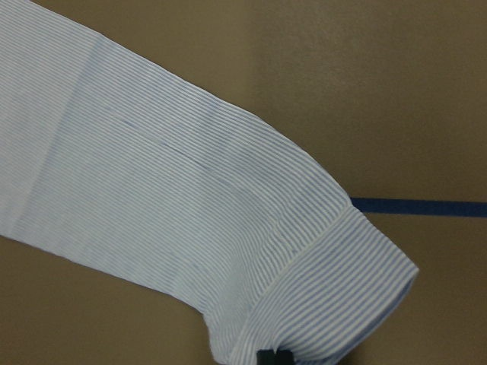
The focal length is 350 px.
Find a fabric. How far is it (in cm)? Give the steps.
Position in the image: (139, 178)
Endpoints: (125, 279), (229, 103)
Size in pixels = √((229 - 125)² + (279 - 103)²) = 204 px
Actual size ≈ 15.3 cm
Depth = focal length · actual size / size in pixels = 350 · 15.3 / 204 = 26.2 cm
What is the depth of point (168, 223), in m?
0.26
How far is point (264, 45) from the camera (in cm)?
26.3
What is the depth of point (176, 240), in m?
0.26
